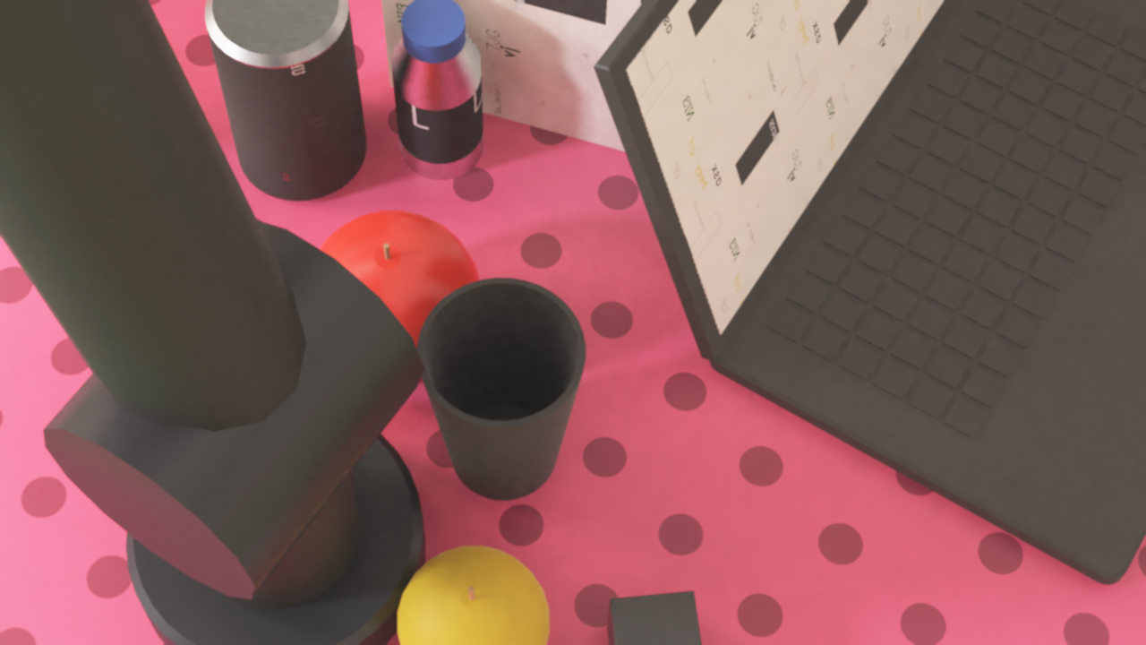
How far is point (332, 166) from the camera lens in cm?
94.5

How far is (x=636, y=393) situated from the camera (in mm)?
919

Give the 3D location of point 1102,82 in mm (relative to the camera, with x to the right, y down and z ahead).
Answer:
(277, -125, 997)

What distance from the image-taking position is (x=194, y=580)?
832mm

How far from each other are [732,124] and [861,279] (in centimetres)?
12.2

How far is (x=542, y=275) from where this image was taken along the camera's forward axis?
0.950m

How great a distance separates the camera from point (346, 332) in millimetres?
711

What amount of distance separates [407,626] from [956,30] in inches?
17.46

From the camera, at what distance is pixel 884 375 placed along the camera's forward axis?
912 mm

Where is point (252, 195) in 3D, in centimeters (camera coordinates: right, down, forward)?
(-16.3, -6.4, 96.9)

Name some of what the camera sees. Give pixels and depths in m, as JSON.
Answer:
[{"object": "laptop", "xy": [916, 236], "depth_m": 0.951}, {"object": "cup", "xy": [502, 377], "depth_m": 0.890}]

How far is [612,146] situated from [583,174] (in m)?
0.022

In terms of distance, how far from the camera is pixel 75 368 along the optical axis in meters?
0.919

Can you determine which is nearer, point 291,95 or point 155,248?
point 155,248

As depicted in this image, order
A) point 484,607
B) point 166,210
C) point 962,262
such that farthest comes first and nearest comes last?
point 962,262, point 484,607, point 166,210

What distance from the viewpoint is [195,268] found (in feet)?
2.051

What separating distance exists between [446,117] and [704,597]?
0.262 metres

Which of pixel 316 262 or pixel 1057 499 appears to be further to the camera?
pixel 1057 499
